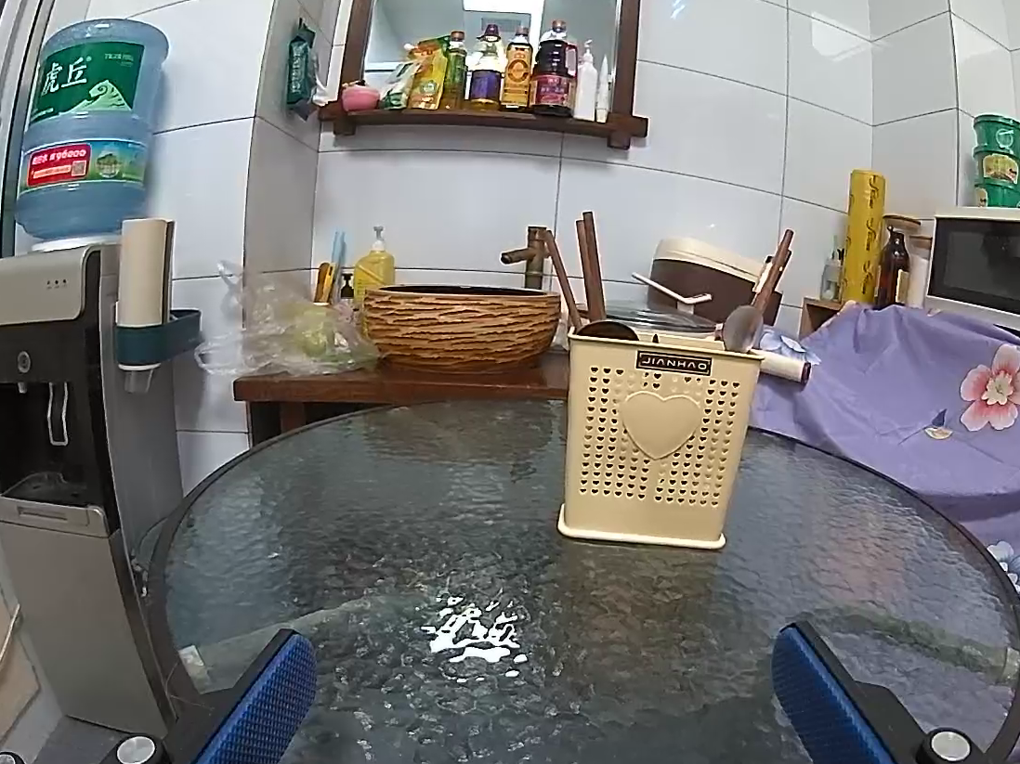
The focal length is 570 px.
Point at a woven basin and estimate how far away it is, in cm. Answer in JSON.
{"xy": [415, 325], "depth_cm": 94.1}
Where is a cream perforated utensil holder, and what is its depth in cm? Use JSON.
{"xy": [658, 417], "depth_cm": 40.5}
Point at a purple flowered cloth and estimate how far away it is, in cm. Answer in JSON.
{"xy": [988, 421], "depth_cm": 72.9}
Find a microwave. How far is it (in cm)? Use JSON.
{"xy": [1019, 270], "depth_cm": 74.7}
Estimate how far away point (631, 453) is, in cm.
41.8
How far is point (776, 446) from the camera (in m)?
0.734
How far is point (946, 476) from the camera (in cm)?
71.8
